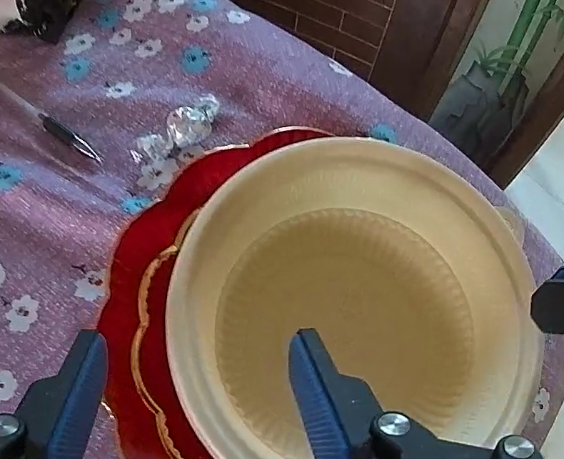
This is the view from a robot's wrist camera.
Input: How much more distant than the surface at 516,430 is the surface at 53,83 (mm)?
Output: 139 millimetres
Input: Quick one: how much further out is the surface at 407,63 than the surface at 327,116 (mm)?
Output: 614 millimetres
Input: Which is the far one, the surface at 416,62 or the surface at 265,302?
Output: The surface at 416,62
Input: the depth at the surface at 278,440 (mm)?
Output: 148 millimetres
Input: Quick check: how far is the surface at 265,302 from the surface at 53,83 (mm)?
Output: 231 millimetres
